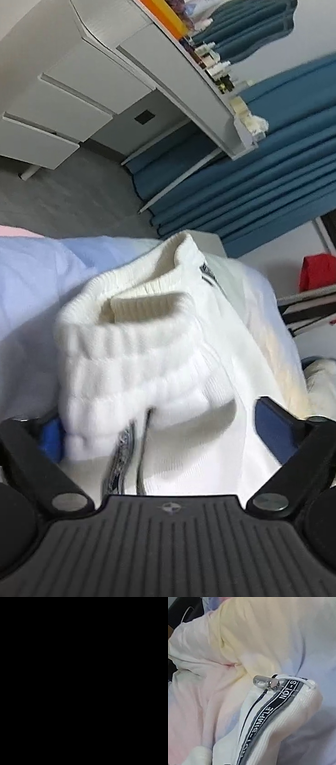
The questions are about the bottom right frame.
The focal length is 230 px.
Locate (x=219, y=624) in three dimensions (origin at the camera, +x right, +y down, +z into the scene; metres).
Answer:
(-0.068, -0.124, 0.481)

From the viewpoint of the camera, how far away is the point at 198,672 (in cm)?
57.2

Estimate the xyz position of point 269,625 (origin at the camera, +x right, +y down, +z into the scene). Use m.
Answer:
(0.030, -0.093, 0.371)

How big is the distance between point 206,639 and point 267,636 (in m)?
0.193

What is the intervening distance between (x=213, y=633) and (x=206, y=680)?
0.107 metres

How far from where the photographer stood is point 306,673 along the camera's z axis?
0.323m

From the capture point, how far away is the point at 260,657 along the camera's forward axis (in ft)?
1.377

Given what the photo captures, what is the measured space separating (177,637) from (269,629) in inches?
14.70

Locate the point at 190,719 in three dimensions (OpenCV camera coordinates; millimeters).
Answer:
(-125, 76, 445)

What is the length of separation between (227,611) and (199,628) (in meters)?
0.122

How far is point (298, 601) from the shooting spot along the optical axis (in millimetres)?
311

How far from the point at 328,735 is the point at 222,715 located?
0.210m

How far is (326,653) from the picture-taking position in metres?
0.303

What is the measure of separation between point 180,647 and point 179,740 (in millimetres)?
311

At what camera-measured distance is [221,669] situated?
1.645 ft

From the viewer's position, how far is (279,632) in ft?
1.177

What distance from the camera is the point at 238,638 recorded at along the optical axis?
1.460ft

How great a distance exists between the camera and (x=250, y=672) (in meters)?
0.429
